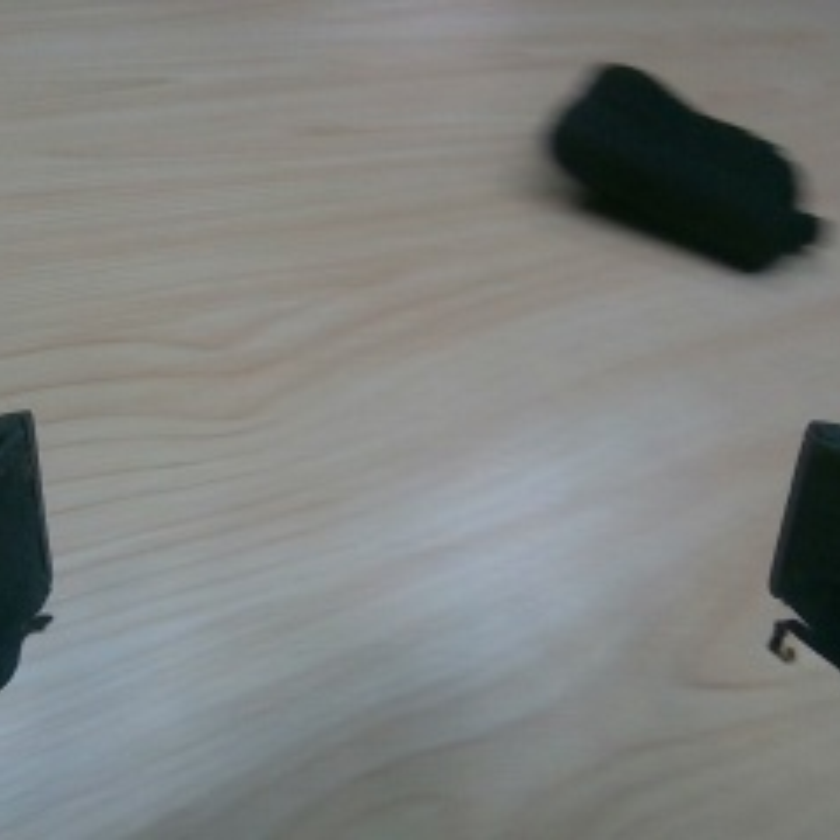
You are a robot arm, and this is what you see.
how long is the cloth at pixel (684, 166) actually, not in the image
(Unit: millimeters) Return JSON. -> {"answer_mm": 93}
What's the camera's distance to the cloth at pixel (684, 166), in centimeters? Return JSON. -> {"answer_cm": 24.5}
